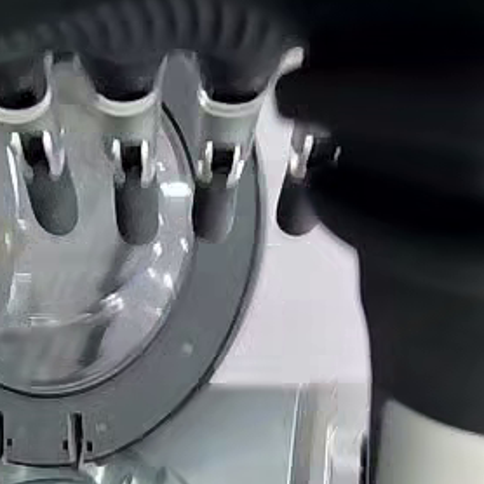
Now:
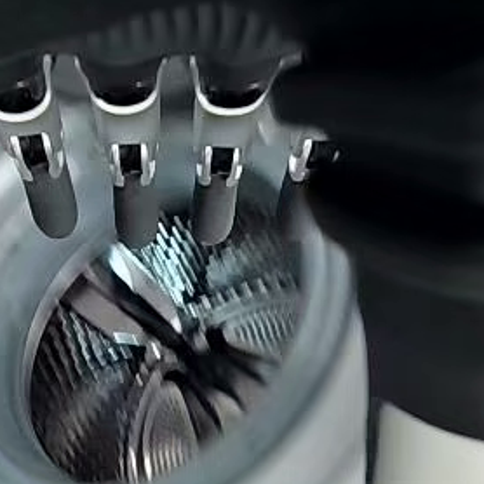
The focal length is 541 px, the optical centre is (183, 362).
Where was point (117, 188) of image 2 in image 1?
on the gripper
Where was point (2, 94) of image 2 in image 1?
on the gripper
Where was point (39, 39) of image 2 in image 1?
on the gripper
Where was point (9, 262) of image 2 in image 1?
out of view
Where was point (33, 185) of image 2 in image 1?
on the gripper
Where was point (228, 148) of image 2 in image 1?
on the gripper
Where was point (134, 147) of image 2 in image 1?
on the gripper
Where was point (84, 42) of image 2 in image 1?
on the gripper
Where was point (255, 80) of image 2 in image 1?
on the gripper
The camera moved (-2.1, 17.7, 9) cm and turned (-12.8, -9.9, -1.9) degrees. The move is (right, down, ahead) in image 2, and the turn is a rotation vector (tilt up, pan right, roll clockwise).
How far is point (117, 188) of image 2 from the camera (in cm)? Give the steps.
In image 1: it moves with the camera, so can't triangulate
Estimated depth ≈ 18.0 cm
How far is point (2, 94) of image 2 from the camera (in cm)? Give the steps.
In image 1: it moves with the camera, so can't triangulate
Estimated depth ≈ 11.9 cm
